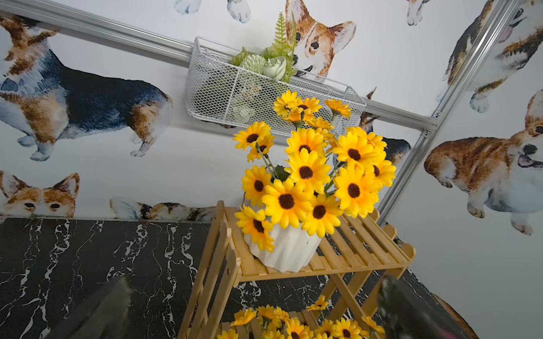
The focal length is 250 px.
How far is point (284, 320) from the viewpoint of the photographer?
370mm

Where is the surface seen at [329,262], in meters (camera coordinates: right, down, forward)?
(0.073, 0.110, 0.342)

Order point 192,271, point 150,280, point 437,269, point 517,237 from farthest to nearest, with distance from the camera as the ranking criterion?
point 437,269, point 517,237, point 192,271, point 150,280

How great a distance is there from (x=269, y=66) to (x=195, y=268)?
444 millimetres

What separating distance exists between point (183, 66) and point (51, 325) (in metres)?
0.483

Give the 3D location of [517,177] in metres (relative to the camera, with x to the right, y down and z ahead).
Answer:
(0.643, 0.016, 0.720)

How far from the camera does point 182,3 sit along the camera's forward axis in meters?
0.460

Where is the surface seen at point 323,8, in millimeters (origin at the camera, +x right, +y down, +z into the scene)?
(118, -350, 570)

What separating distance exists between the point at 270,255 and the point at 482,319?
0.811m

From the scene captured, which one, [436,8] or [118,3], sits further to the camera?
[436,8]

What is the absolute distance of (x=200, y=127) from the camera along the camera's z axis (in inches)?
23.43

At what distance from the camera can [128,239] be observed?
1.917 ft

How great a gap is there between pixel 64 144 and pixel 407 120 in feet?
3.033

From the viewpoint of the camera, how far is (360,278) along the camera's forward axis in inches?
19.09

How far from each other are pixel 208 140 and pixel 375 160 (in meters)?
0.475

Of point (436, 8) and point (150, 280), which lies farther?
point (436, 8)

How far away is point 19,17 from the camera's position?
0.377m

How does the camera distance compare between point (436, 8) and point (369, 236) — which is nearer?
point (369, 236)

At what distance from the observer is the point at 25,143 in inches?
18.50

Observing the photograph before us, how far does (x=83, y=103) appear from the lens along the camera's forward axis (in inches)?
18.72

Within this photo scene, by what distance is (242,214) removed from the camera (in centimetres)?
19.3

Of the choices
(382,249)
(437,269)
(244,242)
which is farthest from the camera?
(437,269)

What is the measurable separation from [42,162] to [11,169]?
0.188 ft
